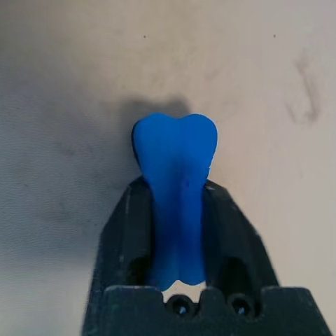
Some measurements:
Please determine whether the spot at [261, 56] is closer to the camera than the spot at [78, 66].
No.

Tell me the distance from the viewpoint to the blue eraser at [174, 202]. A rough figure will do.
About 11 centimetres.

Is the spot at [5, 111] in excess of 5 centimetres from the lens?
Yes.

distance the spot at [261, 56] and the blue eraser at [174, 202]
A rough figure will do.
About 10 centimetres.

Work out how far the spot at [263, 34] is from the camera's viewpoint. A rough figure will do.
About 15 centimetres.

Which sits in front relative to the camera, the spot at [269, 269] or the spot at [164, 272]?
The spot at [269, 269].

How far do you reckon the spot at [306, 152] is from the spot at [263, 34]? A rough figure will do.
About 7 centimetres.

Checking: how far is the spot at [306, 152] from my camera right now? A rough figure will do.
About 16 centimetres.

